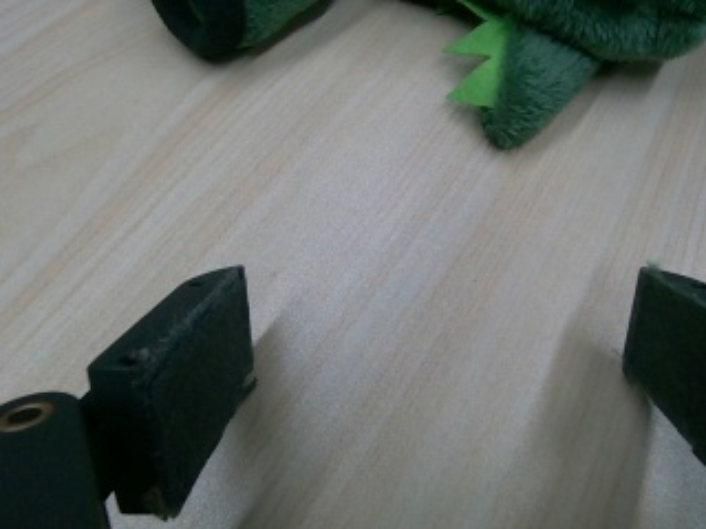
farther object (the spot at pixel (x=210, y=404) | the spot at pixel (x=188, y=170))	the spot at pixel (x=188, y=170)
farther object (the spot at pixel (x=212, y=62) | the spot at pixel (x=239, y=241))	the spot at pixel (x=212, y=62)
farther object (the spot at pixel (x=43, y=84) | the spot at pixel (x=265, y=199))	the spot at pixel (x=43, y=84)
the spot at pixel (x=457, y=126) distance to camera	0.133 m
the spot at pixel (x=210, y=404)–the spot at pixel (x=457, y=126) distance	0.098 m
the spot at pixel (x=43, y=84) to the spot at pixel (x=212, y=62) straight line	0.050 m
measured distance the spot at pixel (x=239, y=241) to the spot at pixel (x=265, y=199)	0.013 m
